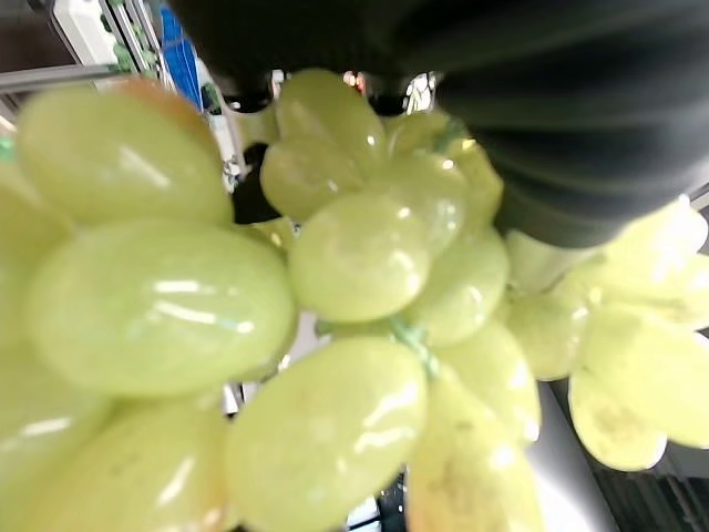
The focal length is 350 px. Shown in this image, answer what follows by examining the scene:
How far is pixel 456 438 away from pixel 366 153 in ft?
0.207

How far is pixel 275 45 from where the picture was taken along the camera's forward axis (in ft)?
0.228

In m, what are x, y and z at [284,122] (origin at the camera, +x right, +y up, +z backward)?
(-0.018, 0.038, -0.080)

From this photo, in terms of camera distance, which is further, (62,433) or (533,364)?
(533,364)

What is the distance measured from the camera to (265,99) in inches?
3.42

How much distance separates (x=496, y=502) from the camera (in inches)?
2.40

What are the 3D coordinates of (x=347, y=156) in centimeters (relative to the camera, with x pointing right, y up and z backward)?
(-0.3, 2.9, -7.9)

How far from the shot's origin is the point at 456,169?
0.245 feet

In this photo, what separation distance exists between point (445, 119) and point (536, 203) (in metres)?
0.029

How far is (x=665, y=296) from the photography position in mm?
93

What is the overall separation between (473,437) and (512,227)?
0.147 feet

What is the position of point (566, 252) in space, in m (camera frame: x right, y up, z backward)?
(0.045, 0.007, -0.077)

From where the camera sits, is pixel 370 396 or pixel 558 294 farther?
pixel 558 294

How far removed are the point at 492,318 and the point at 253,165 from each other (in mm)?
72

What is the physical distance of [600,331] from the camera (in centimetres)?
9.1

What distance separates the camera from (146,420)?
0.204 feet

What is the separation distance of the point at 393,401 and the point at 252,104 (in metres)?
0.078

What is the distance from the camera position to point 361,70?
2.85 inches

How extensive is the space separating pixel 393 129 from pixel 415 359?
0.056m

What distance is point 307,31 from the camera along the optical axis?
0.211 ft

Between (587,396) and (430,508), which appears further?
(587,396)
